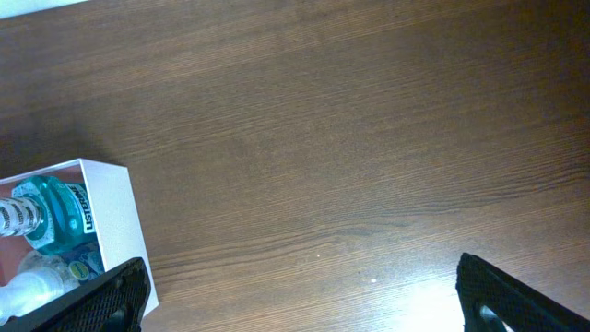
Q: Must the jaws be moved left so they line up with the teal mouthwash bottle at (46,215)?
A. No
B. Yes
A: B
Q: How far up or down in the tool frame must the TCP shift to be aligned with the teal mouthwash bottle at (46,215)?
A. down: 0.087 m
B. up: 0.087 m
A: A
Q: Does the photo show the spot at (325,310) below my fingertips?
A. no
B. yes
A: B
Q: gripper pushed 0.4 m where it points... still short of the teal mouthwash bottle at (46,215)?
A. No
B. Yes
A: A
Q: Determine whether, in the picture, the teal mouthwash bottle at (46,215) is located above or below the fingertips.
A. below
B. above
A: B
